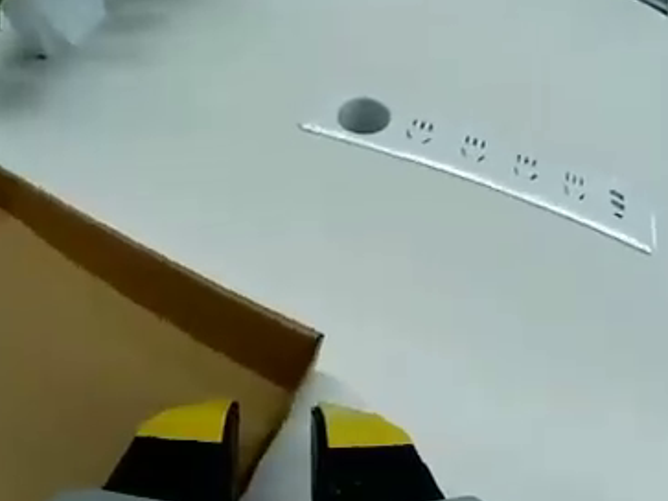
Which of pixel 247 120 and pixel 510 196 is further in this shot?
pixel 247 120

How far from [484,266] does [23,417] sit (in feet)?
0.88

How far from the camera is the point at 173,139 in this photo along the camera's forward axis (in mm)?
289

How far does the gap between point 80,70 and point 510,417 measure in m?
0.53

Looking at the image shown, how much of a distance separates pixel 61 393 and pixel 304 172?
206 millimetres

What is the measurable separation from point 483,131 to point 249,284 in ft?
0.68

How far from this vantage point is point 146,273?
0.19 meters

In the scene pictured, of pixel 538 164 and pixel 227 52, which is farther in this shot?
pixel 227 52

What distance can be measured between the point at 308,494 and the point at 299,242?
14.6 cm

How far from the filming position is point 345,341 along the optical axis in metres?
0.21

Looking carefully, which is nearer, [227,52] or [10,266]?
[10,266]

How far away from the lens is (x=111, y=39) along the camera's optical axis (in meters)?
0.39

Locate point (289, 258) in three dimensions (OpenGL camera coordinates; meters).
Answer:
(-0.026, -0.005, -0.234)

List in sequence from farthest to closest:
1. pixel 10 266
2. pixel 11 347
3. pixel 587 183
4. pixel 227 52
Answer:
pixel 227 52, pixel 587 183, pixel 10 266, pixel 11 347

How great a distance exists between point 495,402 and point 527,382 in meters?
0.02

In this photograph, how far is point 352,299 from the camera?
22.0cm

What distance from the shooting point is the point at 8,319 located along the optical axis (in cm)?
17.2

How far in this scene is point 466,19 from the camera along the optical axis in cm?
36.8

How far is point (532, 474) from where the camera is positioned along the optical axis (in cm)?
16.7

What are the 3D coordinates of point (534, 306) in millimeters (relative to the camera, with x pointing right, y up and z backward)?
(122, -35, -213)

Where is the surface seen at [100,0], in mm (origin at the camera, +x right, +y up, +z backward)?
(-323, 358, -399)

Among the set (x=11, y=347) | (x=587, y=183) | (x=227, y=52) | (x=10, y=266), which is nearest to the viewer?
(x=11, y=347)

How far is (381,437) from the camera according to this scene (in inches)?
3.48
